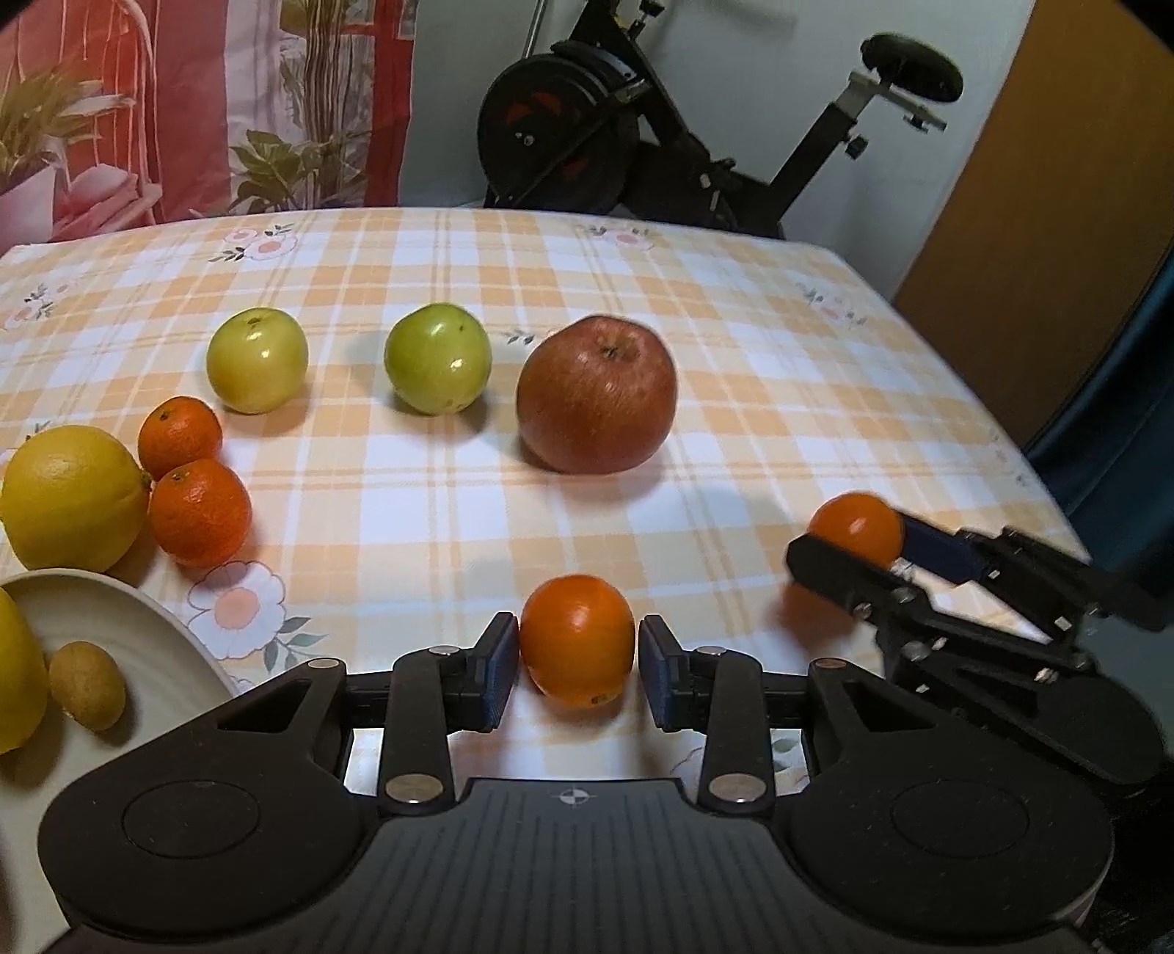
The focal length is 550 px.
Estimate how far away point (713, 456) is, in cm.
25.3
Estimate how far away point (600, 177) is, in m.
1.130
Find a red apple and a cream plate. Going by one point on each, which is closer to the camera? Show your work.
Red apple: at (596, 389), depth: about 19.4 cm
Cream plate: at (173, 677), depth: about 13.1 cm
Comparison: 13.1 < 19.4
Answer: cream plate
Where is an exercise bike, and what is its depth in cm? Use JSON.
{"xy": [560, 144], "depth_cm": 110.5}
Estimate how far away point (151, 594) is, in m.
0.154
